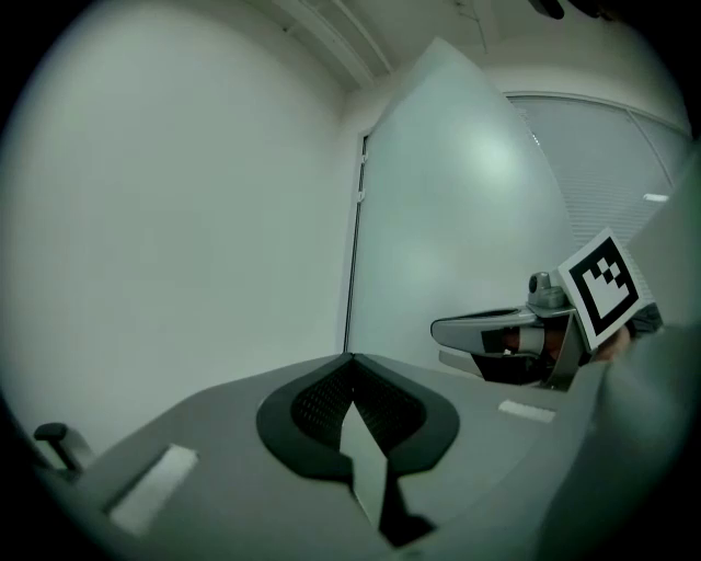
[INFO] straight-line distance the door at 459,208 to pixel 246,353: 116.0 centimetres
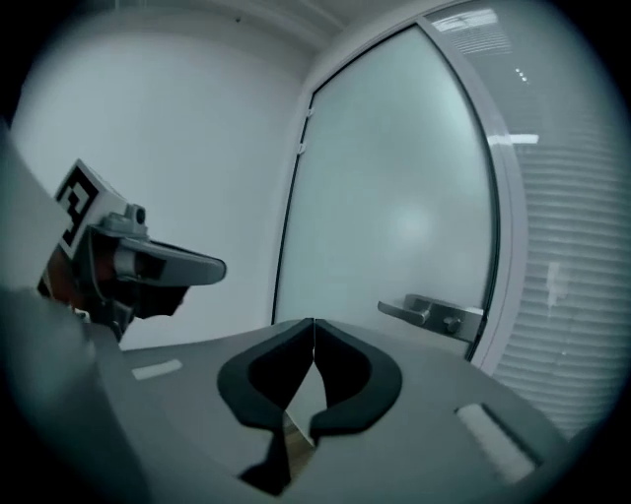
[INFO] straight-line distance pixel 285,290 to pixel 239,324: 42.9 centimetres
